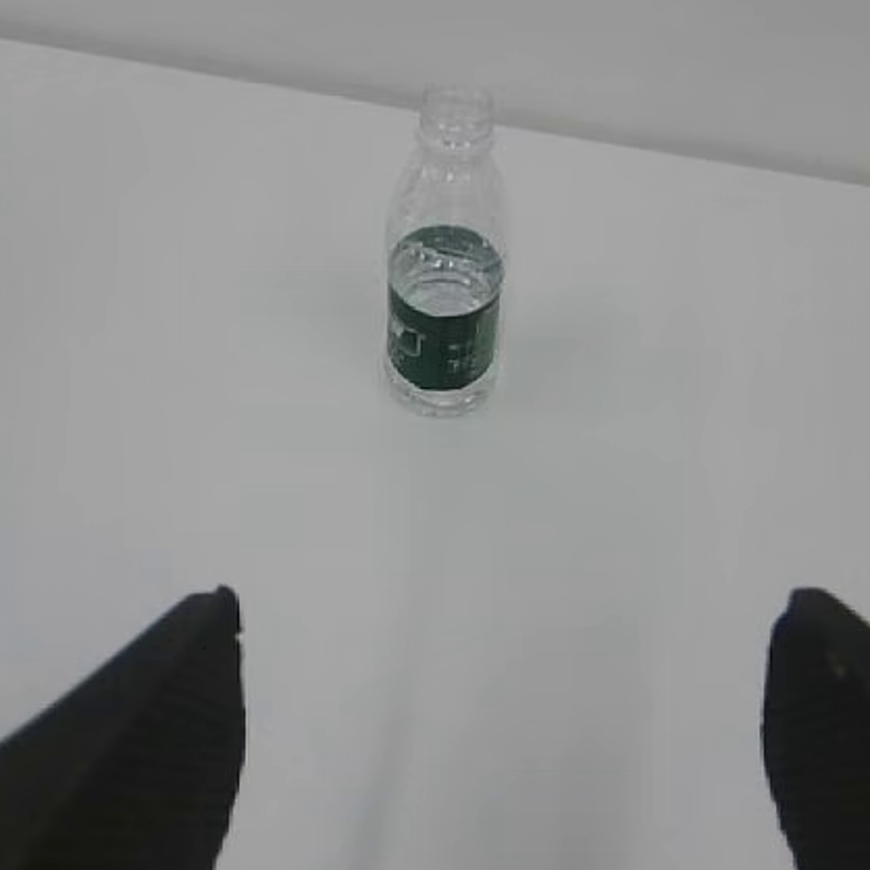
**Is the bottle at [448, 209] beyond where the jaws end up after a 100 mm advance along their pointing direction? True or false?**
True

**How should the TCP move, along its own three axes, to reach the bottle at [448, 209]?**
Left by 17 mm, down by 30 mm and forward by 342 mm

